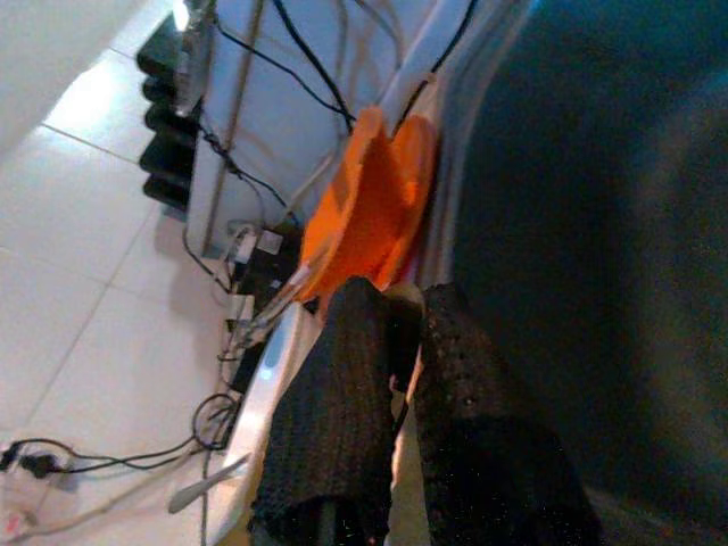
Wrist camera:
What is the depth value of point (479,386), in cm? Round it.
6 centimeters
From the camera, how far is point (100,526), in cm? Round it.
75 centimeters
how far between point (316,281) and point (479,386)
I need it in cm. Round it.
28 centimeters
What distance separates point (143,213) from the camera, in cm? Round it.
97 centimeters
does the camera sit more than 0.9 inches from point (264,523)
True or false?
true
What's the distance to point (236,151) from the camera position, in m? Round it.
0.65 meters
